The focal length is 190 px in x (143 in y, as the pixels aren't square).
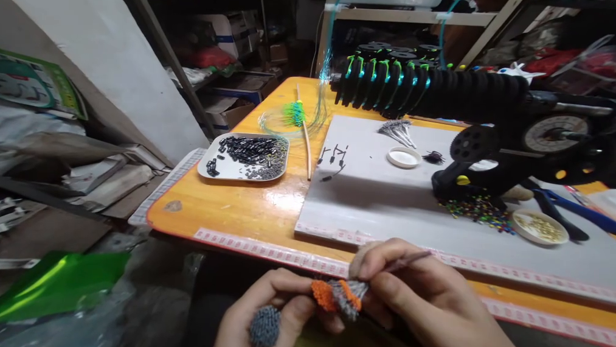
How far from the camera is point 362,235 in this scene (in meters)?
0.243

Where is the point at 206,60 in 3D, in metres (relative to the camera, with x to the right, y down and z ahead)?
(-0.525, -0.775, 0.885)

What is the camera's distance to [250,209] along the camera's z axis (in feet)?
0.885

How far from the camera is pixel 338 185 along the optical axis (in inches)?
11.48

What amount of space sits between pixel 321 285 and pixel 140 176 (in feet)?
3.161

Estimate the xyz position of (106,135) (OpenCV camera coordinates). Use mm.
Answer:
(-751, -189, 667)

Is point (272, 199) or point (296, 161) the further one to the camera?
point (296, 161)

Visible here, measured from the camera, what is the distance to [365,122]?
40.6 centimetres

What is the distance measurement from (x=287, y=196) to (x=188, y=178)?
16.0 centimetres

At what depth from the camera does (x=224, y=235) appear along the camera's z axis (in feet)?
0.803

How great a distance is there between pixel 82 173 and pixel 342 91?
89.6 centimetres

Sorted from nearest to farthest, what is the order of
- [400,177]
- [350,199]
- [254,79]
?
[350,199]
[400,177]
[254,79]

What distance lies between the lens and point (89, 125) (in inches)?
24.32

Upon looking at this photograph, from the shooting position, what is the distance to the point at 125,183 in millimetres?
760

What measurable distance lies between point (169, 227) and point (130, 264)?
2.680 feet

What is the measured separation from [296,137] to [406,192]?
0.230m

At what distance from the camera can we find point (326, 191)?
0.283 metres

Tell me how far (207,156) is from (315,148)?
19.2cm

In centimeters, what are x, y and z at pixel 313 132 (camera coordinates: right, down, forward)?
(1.1, -11.8, 40.2)

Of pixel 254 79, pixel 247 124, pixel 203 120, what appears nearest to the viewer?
pixel 247 124

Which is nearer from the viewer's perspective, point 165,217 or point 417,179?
point 165,217

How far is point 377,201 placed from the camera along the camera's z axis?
280mm

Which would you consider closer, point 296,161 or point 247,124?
point 296,161
